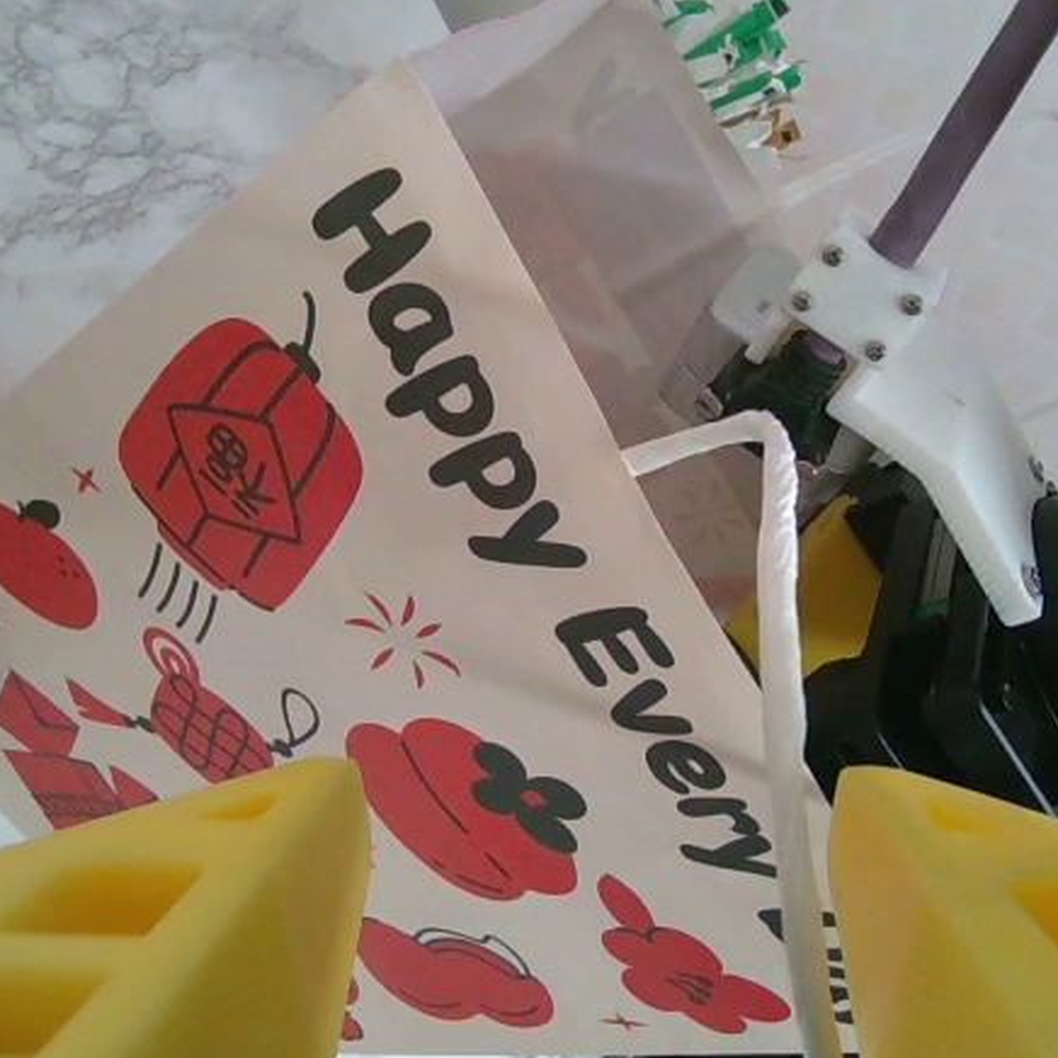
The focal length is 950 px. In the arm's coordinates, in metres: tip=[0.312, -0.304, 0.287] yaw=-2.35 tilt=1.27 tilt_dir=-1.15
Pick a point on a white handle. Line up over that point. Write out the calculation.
White handle: at (782, 641)
Going straight down, the gripper lands: left of the picture
Gap right in the picture ≈ 0.033 m
Gap up in the picture ≈ 0.029 m
Picture right, in the arm's axes = (cos(yaw), sin(yaw)) = (cos(-2.35), sin(-2.35)) = (-0.703, -0.711)
Picture up, in the arm's axes = (-sin(yaw), cos(yaw)) = (0.711, -0.703)
Move = gap right * picture right + gap up * picture up = 0.033 * (-0.703, -0.711) + 0.029 * (0.711, -0.703) = (-0.003, -0.044) m
Goal = tip + move = (0.312, -0.304) + (-0.003, -0.044) = (0.309, -0.348) m
Length of the move = sqrt((-0.003)^2 + (-0.044)^2) = 0.044 m
Lined up to begin with (within 0.02 m)? 0.044 >= 0.02, so no
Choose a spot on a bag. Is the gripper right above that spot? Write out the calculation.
Bag: at (306, 474)
Going straight down, the gripper lands: left of the picture
Gap right in the picture ≈ -0.005 m, ignoring height (the point only appears right of the landing spot because of the viewpoint)
Gap up in the picture ≈ 0.068 m
Picture right, in the arm's axes = (cos(yaw), sin(yaw)) = (cos(-2.35), sin(-2.35)) = (-0.703, -0.711)
Picture up, in the arm's axes = (-sin(yaw), cos(yaw)) = (0.711, -0.703)
Move = gap right * picture right + gap up * picture up = -0.005 * (-0.703, -0.711) + 0.068 * (0.711, -0.703) = (0.052, -0.044) m
Goal = tip + move = (0.312, -0.304) + (0.052, -0.044) = (0.364, -0.348) m
Length of the move = sqrt(0.052^2 + (-0.044)^2) = 0.068 m
Lined up (within 0.02 m)? 0.068 >= 0.02, so no
